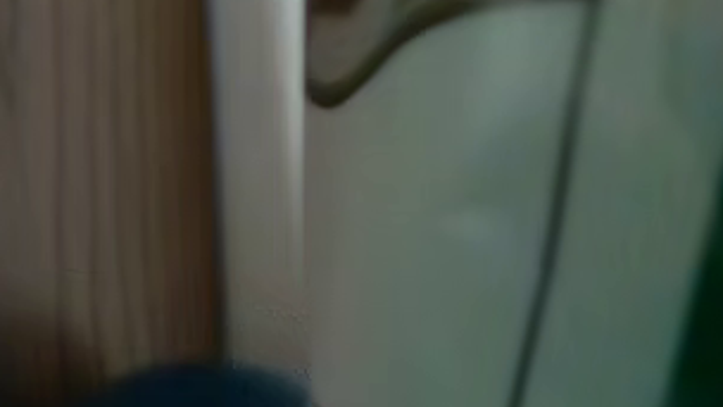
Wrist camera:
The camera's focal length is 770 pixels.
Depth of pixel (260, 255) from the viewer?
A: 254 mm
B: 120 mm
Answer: A: 254 mm
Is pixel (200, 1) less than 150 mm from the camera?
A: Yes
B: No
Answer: B: No
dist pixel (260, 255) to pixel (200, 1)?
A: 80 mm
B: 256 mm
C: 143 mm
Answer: A: 80 mm
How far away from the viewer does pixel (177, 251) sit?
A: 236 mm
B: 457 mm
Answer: A: 236 mm
